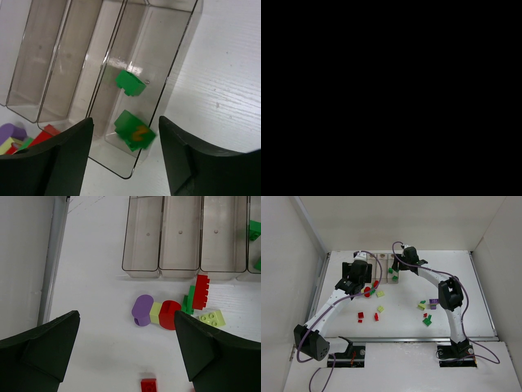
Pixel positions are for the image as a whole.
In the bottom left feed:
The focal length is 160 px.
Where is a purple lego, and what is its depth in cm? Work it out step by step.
Location: (142, 309)
Opposite edges: (139, 325), (144, 294)
Size in the image = √((144 − 139)² + (325 − 294)²) = 31 px
Real size ≈ 6.8 cm
Distance = focal length × real size / size in the image = 160 × 6.8 / 31 = 35.1 cm
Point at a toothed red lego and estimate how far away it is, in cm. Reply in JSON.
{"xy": [201, 292], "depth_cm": 29.5}
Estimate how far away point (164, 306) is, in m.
0.32
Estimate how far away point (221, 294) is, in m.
0.34
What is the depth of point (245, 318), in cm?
32.2
